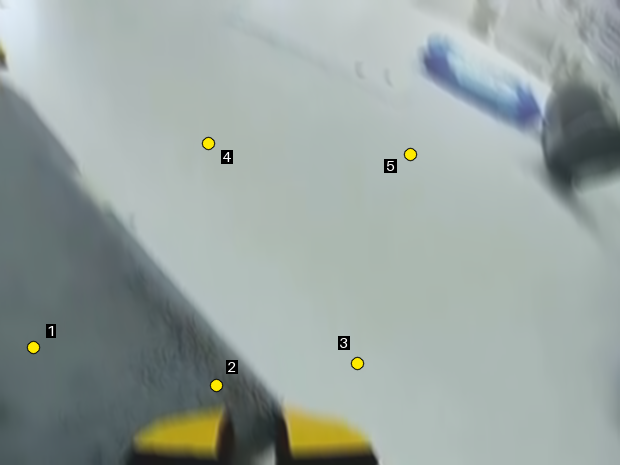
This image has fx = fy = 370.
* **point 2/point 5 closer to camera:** Point 2
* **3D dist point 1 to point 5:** 0.29 m
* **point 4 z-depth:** 0.24 m
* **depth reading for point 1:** 0.12 m
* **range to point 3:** 0.17 m
